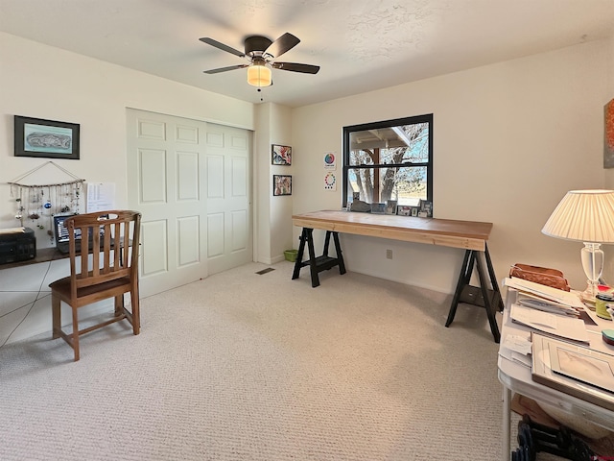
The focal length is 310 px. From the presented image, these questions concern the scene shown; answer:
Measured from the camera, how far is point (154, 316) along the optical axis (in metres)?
2.84

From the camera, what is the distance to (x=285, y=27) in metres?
2.23

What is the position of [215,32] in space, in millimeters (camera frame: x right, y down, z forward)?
(-671, -1451, 2289)

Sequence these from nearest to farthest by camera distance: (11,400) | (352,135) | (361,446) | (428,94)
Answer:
(361,446) < (11,400) < (428,94) < (352,135)

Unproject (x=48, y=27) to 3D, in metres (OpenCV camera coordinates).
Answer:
(-1.83, -1.44, 2.21)

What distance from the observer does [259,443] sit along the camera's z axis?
148 cm

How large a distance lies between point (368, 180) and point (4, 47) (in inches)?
141

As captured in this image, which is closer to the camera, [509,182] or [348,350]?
[348,350]

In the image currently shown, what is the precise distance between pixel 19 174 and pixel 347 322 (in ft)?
9.44

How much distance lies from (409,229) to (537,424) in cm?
162

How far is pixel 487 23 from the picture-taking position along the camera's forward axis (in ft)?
7.16

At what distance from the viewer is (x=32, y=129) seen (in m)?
2.44

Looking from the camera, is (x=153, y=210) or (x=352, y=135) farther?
(x=352, y=135)

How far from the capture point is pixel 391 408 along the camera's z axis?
1698mm

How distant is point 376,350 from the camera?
2.29 meters

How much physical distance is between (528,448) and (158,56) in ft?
11.7

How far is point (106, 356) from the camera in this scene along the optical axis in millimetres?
2188

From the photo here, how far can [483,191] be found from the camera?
313 centimetres

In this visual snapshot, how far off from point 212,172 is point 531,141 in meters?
3.44

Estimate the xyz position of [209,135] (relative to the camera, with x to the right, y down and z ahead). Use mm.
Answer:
(-1223, -1187, 3924)

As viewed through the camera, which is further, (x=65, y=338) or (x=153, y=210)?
(x=153, y=210)

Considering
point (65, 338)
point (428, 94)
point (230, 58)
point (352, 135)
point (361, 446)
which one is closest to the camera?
point (361, 446)

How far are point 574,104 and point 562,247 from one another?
121 cm
